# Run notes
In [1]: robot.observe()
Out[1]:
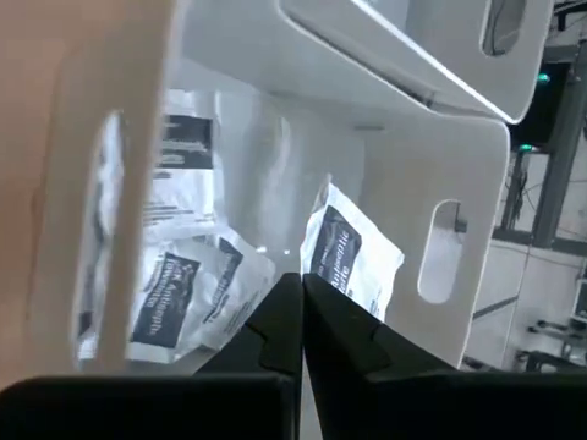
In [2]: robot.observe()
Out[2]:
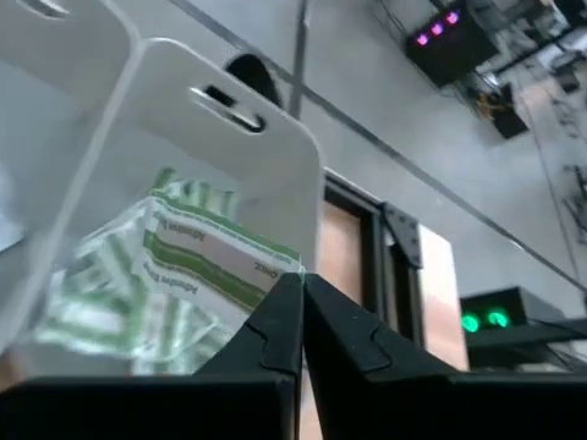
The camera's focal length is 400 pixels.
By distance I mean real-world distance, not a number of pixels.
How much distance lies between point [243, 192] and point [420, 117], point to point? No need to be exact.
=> About 2.5 metres
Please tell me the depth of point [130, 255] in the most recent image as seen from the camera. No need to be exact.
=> About 0.2 metres
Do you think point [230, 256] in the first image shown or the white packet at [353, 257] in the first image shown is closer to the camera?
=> The white packet at [353, 257] in the first image shown
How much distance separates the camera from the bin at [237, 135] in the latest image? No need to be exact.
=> About 0.3 metres
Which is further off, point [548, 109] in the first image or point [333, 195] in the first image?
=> Point [548, 109] in the first image
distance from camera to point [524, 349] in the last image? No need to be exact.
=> About 1.3 metres
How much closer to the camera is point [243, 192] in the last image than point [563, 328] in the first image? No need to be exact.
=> 2.9 metres
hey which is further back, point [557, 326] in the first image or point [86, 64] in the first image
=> Point [557, 326] in the first image
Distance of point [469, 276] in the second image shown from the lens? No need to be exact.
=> About 2.3 metres
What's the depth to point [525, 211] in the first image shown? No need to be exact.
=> About 2.7 metres
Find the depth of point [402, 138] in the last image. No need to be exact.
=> About 2.3 metres
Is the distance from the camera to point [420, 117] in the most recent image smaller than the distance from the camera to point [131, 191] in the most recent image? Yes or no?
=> No
